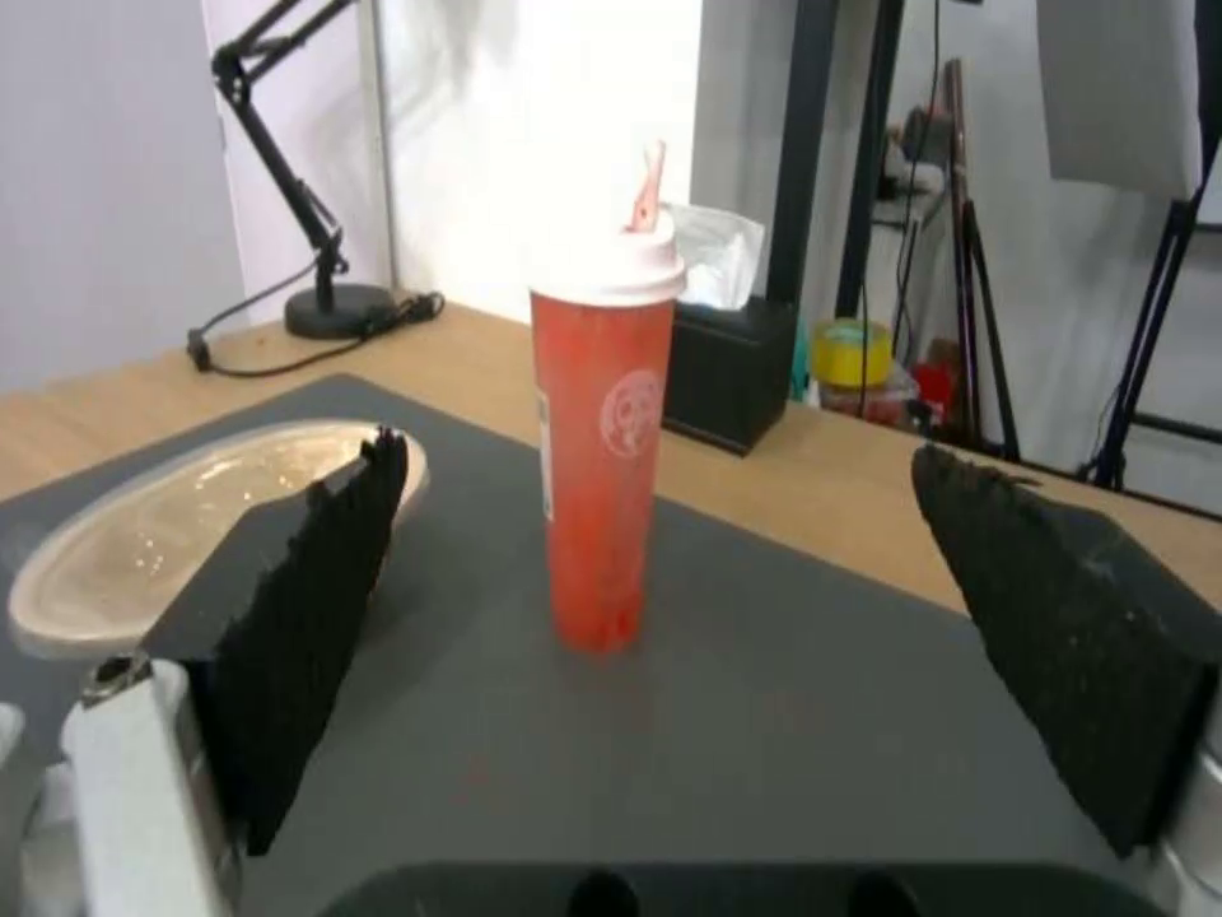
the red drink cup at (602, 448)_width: 6.8 cm
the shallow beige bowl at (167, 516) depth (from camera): 37.5 cm
